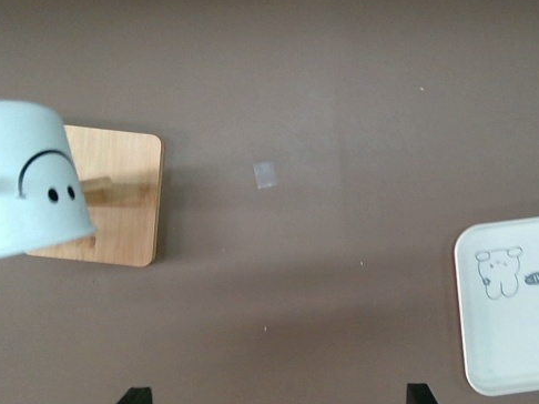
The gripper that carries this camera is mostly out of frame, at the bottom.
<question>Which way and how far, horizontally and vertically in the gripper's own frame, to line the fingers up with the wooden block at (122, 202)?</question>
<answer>Left by 21.7 centimetres; up by 6.7 centimetres.</answer>
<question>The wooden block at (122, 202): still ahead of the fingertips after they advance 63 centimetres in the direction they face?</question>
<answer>No.</answer>
